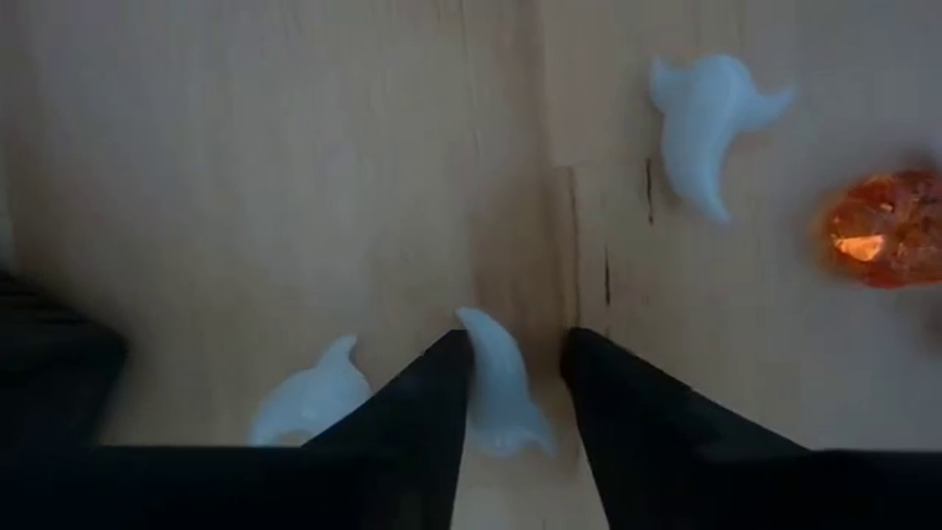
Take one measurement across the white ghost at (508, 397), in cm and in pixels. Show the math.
Real size ≈ 2.6 cm
Opposite edges: (501, 325), (514, 454)
Size in pixels = √((514 - 501)² + (454 - 325)²) = 130 px
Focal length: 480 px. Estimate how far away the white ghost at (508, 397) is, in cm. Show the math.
Depth = focal length × real size / size in pixels = 480 × 2.6 / 130 = 9.6 cm
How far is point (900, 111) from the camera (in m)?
0.085
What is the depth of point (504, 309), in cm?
9.2
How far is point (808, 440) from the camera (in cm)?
9.2
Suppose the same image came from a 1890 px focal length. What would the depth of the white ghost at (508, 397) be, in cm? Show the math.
Depth = focal length × real size / size in pixels = 1890 × 2.6 / 130 = 37.8 cm
